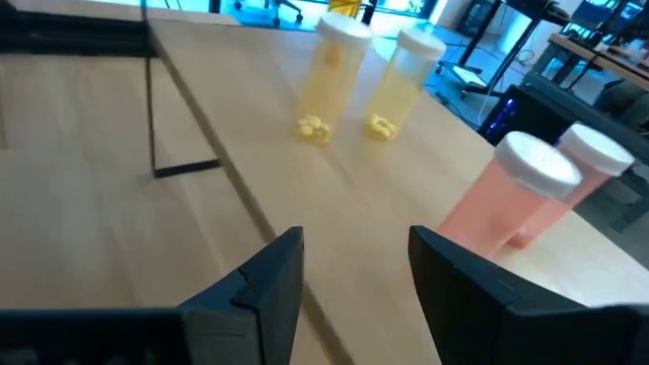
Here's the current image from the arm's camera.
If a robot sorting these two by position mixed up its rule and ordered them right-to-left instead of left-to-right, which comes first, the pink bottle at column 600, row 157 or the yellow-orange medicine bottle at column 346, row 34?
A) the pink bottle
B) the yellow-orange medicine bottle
A)
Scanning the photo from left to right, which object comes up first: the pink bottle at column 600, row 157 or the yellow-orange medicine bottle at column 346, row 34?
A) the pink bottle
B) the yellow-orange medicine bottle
B)
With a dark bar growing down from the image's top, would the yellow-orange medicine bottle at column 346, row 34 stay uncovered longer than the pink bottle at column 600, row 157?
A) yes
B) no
B)
